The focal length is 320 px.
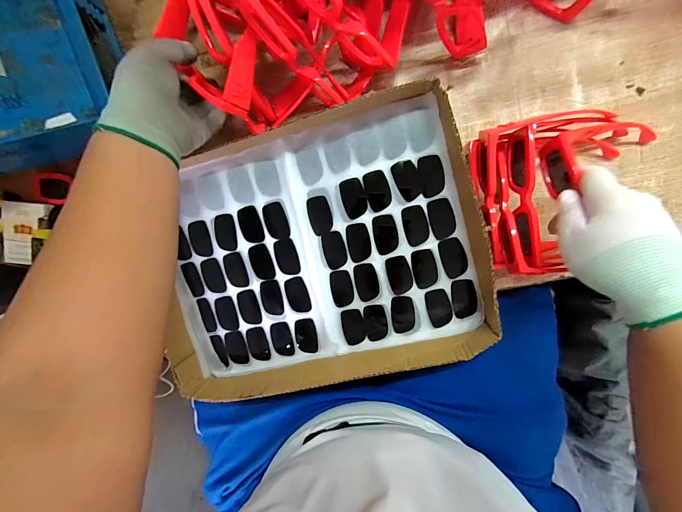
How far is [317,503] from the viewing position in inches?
10.72

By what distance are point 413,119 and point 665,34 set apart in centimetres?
28.8

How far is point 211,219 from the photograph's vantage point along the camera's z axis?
0.430 m

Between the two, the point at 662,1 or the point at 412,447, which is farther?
the point at 662,1

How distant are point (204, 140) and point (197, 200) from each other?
0.100 meters

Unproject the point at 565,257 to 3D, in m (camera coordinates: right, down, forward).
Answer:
(0.201, 0.001, 0.285)

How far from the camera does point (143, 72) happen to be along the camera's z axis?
0.899 ft

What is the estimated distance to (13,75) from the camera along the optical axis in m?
0.340

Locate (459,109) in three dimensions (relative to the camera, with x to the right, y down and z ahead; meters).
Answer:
(0.145, -0.178, 0.388)

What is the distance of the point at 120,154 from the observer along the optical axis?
0.832 ft

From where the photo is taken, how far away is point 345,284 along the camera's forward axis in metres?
0.427

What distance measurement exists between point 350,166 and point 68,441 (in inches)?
13.79

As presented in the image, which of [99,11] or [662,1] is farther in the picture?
[99,11]

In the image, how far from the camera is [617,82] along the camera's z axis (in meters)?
0.367

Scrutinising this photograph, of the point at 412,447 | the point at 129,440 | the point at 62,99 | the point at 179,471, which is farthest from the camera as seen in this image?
the point at 179,471

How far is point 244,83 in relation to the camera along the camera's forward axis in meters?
0.332

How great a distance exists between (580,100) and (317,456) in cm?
49.5

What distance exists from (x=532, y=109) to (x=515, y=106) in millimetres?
21

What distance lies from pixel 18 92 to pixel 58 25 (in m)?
0.083

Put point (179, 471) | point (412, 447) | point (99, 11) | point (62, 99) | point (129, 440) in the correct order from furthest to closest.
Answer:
point (179, 471) → point (99, 11) → point (62, 99) → point (412, 447) → point (129, 440)

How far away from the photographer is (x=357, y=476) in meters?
0.286

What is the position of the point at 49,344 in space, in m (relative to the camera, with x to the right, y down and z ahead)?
(-0.188, 0.057, 0.205)

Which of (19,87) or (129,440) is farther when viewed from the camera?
(19,87)
